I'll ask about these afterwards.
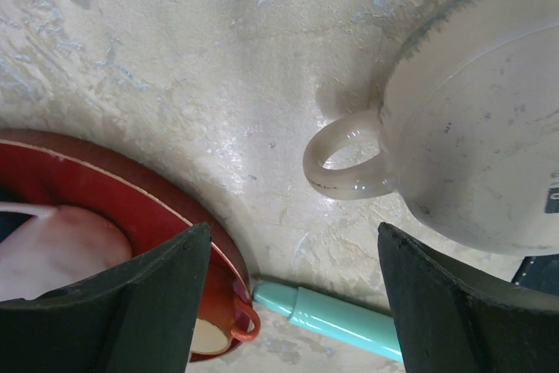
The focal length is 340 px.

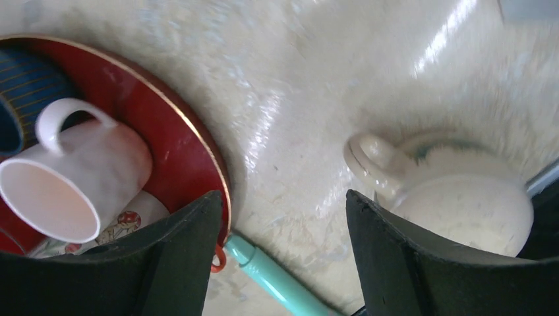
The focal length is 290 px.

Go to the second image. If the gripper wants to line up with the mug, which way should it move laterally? Left.
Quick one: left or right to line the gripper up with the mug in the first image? Left.
